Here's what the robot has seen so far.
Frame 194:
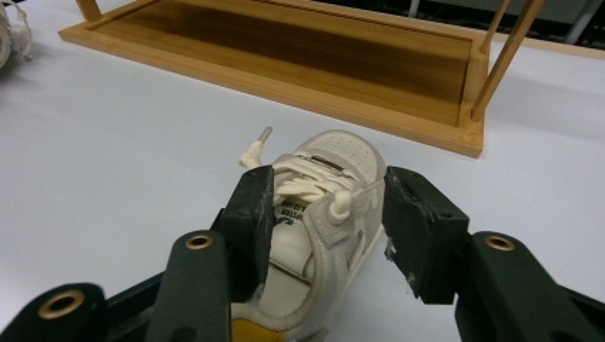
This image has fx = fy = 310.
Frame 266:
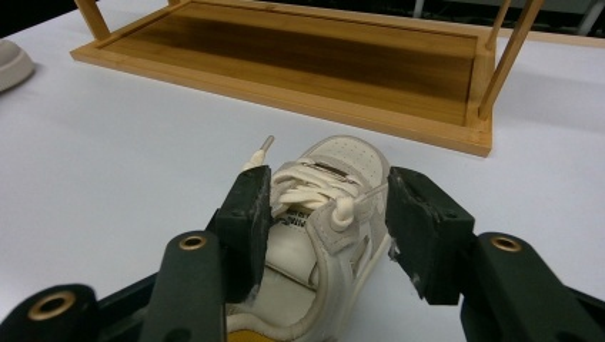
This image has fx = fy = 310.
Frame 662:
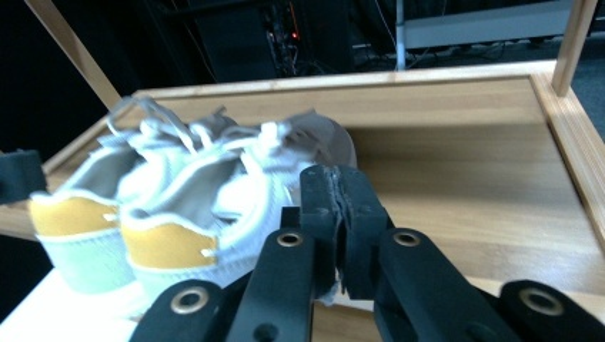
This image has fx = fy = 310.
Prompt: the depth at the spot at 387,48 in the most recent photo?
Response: 74.9 in

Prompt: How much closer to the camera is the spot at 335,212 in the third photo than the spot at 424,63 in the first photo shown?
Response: 9.8 in

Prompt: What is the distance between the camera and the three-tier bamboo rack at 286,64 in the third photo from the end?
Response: 12.7 in

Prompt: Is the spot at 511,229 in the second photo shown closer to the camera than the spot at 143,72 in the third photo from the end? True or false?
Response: true

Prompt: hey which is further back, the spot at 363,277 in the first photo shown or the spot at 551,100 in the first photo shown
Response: the spot at 551,100 in the first photo shown

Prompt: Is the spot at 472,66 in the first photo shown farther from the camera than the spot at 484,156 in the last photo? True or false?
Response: true

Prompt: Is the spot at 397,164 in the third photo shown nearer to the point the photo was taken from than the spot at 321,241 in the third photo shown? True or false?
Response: false

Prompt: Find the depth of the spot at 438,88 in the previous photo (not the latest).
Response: 11.5 in

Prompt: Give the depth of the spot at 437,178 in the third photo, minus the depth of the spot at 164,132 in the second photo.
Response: -3.2 in

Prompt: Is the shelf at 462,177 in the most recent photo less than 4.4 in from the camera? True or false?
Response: false

